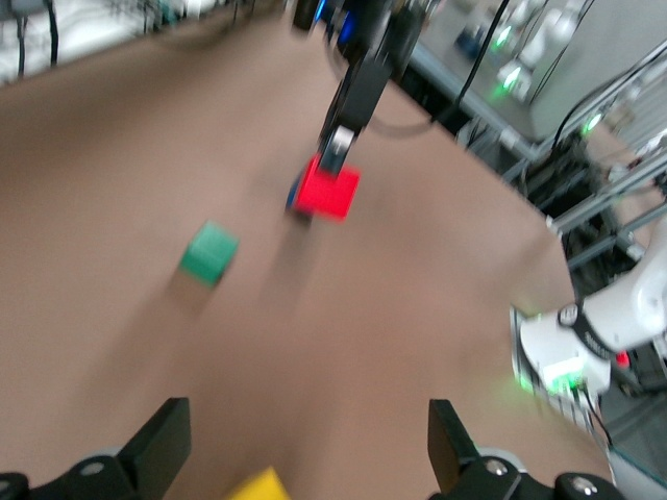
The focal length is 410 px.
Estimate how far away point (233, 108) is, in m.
0.771
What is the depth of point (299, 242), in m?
0.667
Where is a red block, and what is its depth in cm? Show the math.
Pixel: (325, 193)
Opposite edges: (303, 180), (352, 199)
Span in the image = √((352 − 303)² + (199 − 180)²) = 53 px
Physical span ≈ 6.8 cm
Distance = focal length × physical span / span in the image = 410 × 6.8 / 53 = 52.6 cm
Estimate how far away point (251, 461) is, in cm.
43.4
